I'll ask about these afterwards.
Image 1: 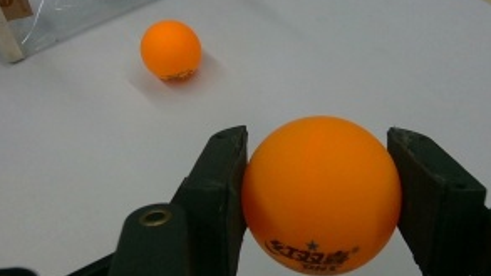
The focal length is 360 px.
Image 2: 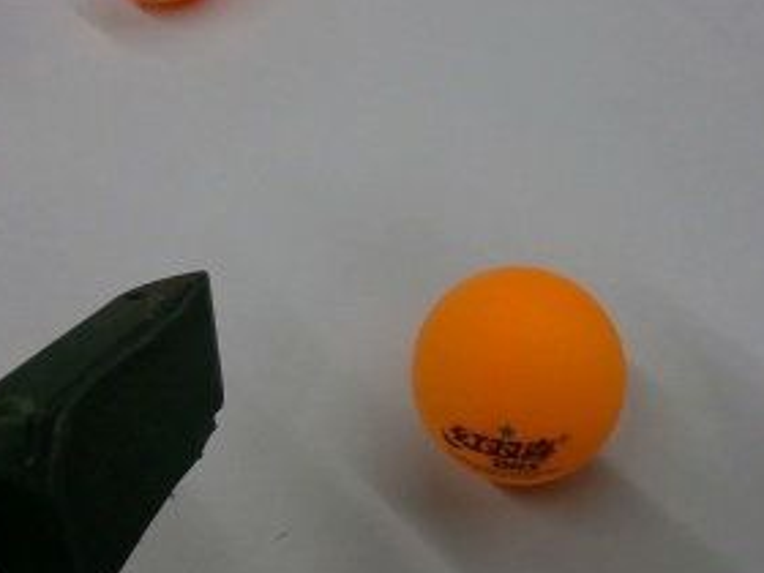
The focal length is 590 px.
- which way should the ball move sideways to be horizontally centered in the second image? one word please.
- Left.
